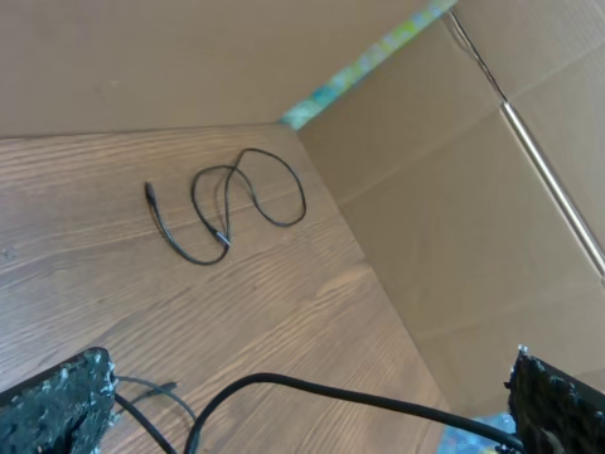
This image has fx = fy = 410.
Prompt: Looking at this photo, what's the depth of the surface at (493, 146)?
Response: About 81.5 cm

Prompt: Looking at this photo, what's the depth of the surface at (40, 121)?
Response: About 50.9 cm

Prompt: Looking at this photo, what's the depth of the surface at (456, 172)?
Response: About 86.0 cm

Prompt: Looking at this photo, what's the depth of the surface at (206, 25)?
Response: About 50.3 cm

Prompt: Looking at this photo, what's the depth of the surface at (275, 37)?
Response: About 60.9 cm

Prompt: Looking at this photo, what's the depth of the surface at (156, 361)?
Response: About 51.3 cm

